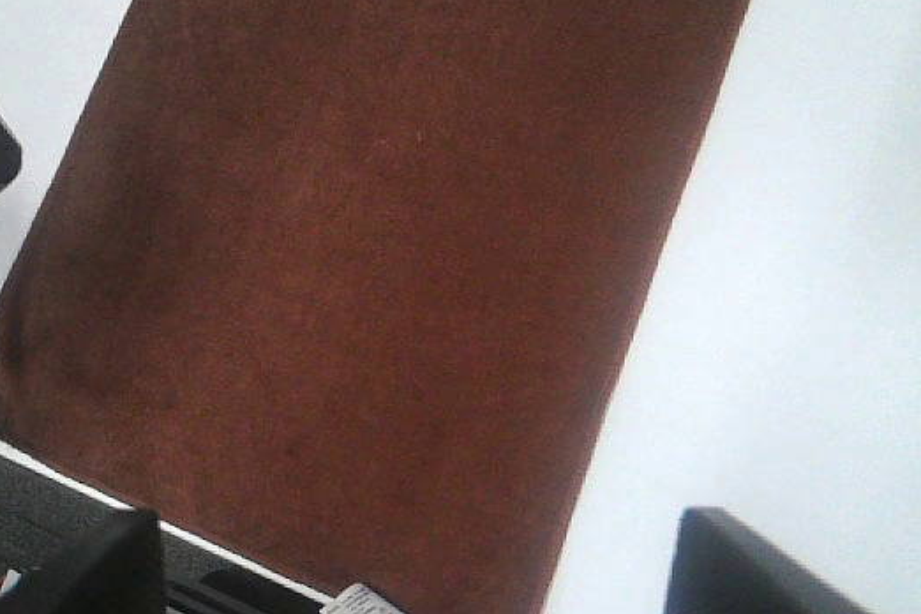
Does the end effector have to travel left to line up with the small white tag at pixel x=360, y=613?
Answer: yes
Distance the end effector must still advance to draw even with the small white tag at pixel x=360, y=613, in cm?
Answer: 24.7 centimeters
